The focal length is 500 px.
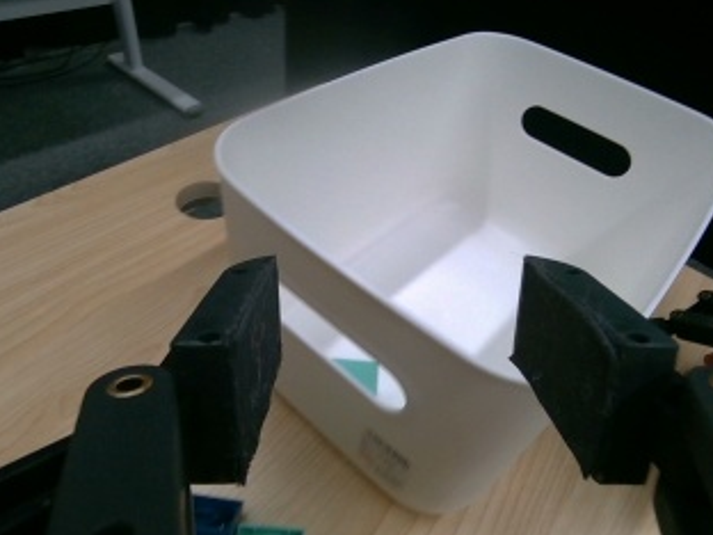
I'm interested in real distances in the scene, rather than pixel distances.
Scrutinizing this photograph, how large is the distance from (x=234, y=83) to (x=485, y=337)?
5.769ft

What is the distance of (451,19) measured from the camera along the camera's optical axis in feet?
3.780

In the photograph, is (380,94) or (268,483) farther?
(380,94)

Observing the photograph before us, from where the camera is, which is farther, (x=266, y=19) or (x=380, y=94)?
(x=266, y=19)

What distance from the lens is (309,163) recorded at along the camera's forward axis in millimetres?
275

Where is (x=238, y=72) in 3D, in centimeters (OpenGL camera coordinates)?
(-45.7, 75.7, -191.5)

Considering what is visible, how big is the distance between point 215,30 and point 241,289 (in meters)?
2.388

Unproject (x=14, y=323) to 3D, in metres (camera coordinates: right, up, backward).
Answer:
(-0.212, -0.035, -0.304)

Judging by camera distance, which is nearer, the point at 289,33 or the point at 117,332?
the point at 117,332

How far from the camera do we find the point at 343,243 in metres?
0.358

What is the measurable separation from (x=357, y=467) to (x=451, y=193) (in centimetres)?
23.9

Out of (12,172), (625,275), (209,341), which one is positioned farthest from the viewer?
(12,172)

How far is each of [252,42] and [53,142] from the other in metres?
0.999

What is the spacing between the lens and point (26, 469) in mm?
61

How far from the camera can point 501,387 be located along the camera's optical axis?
14.9 centimetres

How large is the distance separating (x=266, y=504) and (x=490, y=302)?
206mm

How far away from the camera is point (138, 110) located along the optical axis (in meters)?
1.636

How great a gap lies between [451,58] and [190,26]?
2.187 metres

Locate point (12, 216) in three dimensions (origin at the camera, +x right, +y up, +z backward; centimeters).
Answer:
(-25.6, 3.8, -36.5)

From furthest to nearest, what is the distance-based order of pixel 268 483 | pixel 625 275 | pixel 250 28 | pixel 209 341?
1. pixel 250 28
2. pixel 625 275
3. pixel 268 483
4. pixel 209 341

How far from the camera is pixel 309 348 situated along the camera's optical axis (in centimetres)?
21.9

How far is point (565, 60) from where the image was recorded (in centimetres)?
32.6

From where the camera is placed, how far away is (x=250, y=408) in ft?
0.262
